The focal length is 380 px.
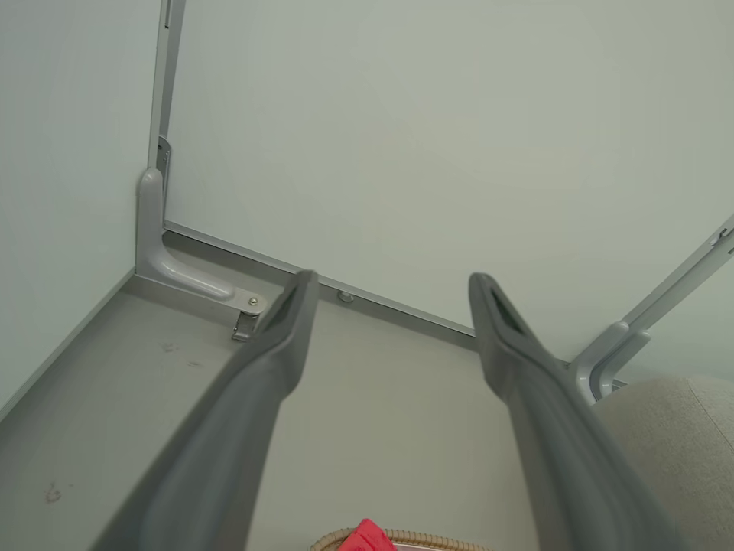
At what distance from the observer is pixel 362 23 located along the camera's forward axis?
487mm

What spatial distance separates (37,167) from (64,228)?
0.296ft

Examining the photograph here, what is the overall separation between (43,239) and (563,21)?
66.4 cm

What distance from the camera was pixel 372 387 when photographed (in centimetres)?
70.6

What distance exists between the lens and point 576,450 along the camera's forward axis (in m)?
0.060

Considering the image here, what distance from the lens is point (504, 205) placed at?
0.641 metres

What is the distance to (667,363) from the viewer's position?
2.813ft

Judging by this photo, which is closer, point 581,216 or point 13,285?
point 13,285

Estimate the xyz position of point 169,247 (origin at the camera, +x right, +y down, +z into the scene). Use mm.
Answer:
(-400, -57, 761)

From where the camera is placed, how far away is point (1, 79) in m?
0.246

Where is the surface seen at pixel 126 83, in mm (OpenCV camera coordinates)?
(-255, -204, 387)

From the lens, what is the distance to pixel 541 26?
1.553 feet

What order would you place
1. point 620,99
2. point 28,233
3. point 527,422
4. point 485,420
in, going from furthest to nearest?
point 485,420
point 620,99
point 28,233
point 527,422

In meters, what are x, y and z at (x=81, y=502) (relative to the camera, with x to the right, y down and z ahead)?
(-0.330, 0.263, 0.429)

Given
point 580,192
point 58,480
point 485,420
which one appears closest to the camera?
point 58,480

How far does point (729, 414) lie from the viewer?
0.463 metres

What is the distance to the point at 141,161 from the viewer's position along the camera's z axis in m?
0.484

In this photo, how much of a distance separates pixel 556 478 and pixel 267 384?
0.180 ft

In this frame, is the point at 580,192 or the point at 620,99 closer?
the point at 620,99

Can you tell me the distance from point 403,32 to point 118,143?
1.264 ft

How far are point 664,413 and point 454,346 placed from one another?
43.7cm

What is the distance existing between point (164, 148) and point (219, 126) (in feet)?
0.336

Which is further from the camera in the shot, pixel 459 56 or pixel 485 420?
pixel 485 420
